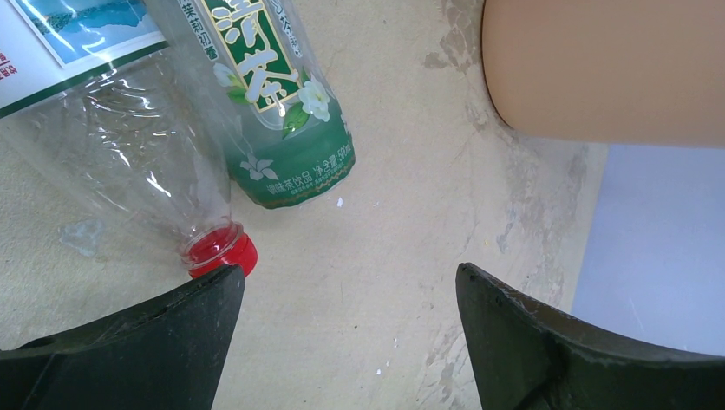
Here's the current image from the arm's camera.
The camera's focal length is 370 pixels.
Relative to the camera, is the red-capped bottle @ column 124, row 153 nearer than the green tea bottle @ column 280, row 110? yes
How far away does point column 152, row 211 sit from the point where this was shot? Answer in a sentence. Its depth is about 15.1 cm.
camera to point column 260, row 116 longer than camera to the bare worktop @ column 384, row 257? no
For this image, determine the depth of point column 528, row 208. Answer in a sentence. Its depth is about 49.8 cm.
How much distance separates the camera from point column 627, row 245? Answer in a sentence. That's 68.2 cm.
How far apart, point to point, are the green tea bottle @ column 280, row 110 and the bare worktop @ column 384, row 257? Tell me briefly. Close to 18.2 cm.
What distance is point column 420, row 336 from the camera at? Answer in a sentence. It's 36.6 cm away.
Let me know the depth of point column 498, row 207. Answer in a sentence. The depth is 43.8 cm.
